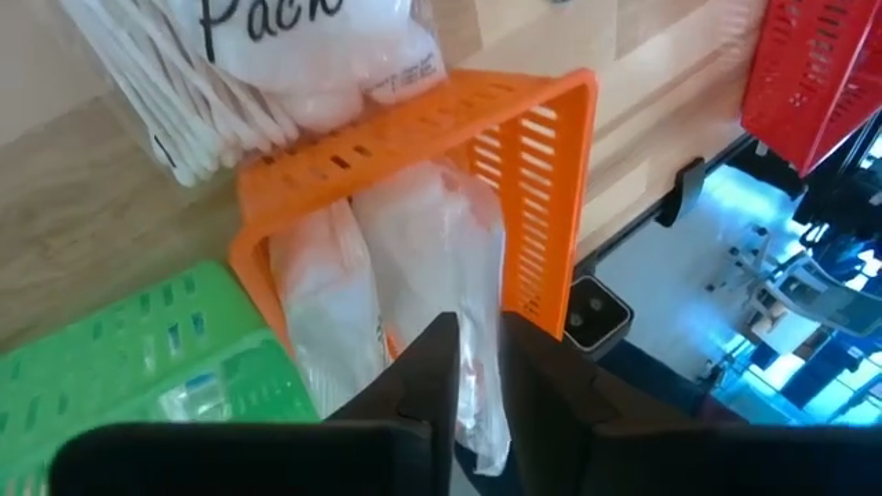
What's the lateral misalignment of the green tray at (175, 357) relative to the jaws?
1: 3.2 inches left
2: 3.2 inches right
1
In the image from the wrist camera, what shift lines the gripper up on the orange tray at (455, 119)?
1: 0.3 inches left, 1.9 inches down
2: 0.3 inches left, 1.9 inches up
2
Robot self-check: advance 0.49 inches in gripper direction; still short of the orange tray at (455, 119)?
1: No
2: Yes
2
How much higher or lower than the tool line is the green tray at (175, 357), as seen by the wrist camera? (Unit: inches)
0.4 inches down
